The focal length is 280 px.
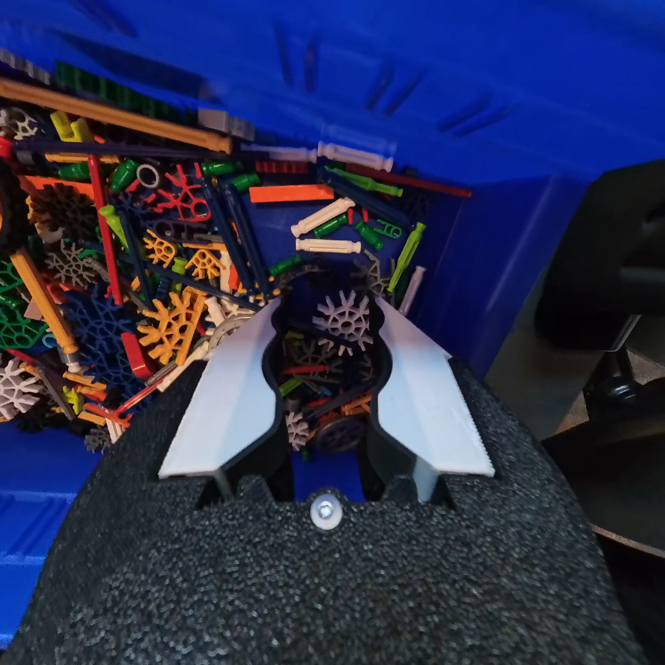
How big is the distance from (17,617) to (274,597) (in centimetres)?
15.3

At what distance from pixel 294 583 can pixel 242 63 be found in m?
0.11

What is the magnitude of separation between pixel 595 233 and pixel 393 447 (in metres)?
0.15

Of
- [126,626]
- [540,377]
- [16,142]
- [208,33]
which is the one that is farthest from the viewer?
[540,377]

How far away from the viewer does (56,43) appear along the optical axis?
0.09 metres

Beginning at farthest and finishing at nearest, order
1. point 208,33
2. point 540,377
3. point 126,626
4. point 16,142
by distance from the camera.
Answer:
1. point 540,377
2. point 16,142
3. point 208,33
4. point 126,626

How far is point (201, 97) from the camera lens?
0.329ft

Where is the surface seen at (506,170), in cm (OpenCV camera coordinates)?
(6.6, -6.2, 10.7)

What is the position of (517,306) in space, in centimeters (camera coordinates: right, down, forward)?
(7.7, -1.1, 11.9)

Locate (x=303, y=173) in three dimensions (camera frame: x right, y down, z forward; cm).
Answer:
(-1.3, -7.4, 13.1)

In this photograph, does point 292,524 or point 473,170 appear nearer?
point 292,524

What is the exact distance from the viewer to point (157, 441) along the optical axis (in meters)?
0.07

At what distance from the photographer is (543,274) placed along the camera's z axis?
0.539 feet

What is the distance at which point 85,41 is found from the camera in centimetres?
7.9

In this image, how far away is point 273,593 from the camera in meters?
0.04

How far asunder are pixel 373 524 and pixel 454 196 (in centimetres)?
14.8

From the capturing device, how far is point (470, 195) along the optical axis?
0.450 feet

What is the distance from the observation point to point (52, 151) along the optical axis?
0.366 feet

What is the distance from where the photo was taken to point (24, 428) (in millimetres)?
168

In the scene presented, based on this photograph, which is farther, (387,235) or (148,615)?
(387,235)

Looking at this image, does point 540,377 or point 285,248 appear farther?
point 540,377

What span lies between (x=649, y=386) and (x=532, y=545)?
0.435ft

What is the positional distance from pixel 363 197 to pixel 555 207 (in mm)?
73
